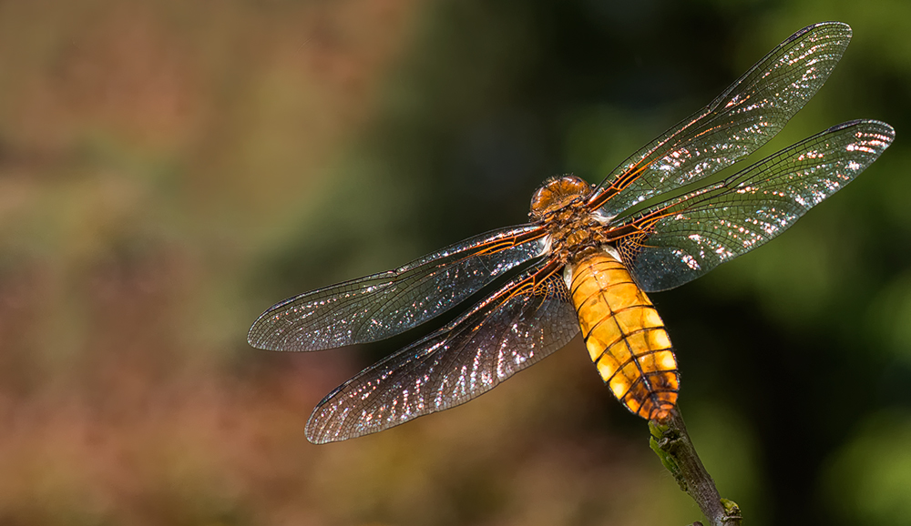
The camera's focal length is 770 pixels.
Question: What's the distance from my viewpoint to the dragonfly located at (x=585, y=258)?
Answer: approx. 9.2 cm

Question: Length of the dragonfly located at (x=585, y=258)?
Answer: approx. 7.8 cm

